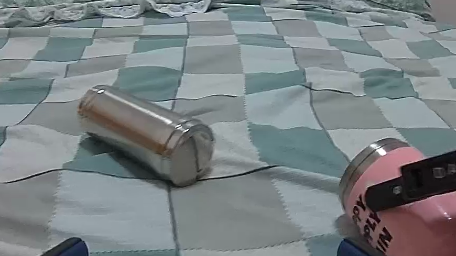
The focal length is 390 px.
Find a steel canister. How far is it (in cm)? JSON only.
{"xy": [148, 133], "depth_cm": 36.3}
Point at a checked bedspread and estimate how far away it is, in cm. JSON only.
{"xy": [122, 213], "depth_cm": 32.4}
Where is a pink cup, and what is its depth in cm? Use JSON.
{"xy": [414, 208], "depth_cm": 22.2}
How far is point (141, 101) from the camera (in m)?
0.406
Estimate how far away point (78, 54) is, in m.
0.706
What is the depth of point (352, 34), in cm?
87.0
